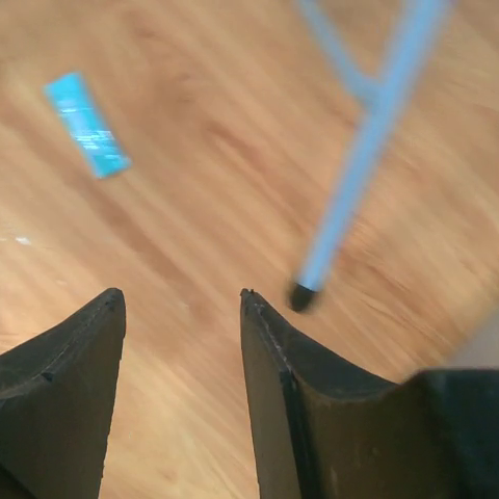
> the depth at the teal packet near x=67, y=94, in millimeters?
308
> Does reaching the teal packet mean moving the hand left or right?
left
